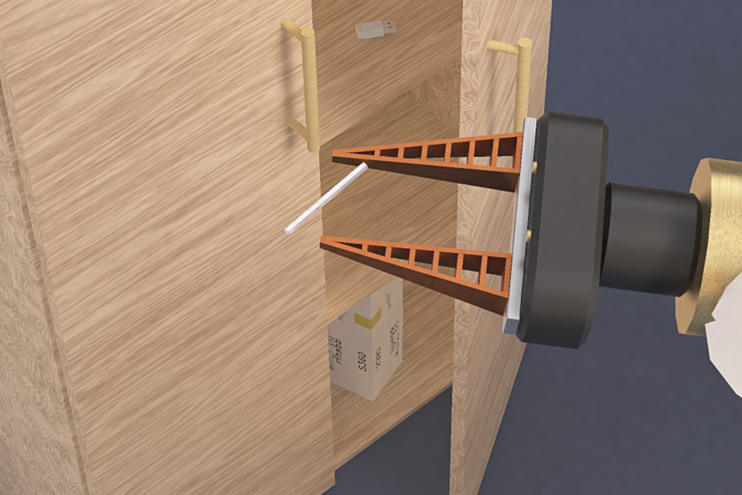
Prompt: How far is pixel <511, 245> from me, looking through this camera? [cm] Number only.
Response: 87

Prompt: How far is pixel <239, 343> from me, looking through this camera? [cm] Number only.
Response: 187

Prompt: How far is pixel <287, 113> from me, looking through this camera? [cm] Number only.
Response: 171

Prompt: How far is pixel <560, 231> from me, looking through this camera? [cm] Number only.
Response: 84

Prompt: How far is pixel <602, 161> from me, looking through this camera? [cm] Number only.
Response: 86

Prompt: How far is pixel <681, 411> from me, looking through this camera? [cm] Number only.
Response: 223

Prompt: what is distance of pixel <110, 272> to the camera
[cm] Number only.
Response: 167

